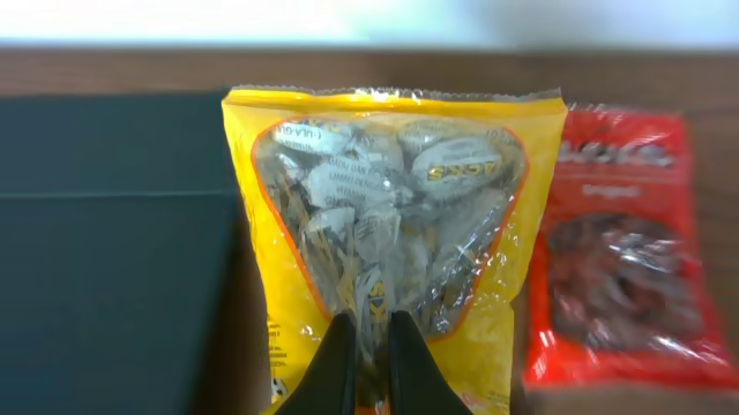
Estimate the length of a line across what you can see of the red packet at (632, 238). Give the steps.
Actual size: about 16.2 cm
Edge pixels: (632, 380), (633, 111)
Size in the image = sqrt((633 - 632)^2 + (380 - 111)^2) = 269 px
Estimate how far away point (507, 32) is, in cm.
27.2
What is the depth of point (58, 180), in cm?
25.4
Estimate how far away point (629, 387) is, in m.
0.219
